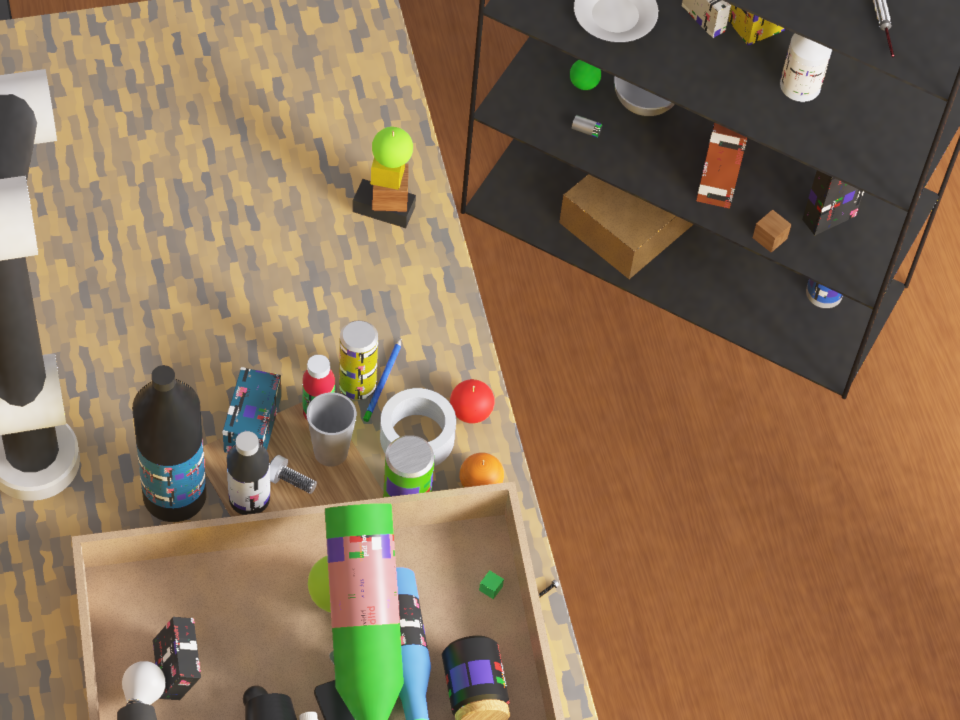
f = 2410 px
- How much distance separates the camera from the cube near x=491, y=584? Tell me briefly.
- About 3.25m.
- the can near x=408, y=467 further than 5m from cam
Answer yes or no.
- No
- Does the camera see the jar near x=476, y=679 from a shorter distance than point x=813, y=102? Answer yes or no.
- Yes
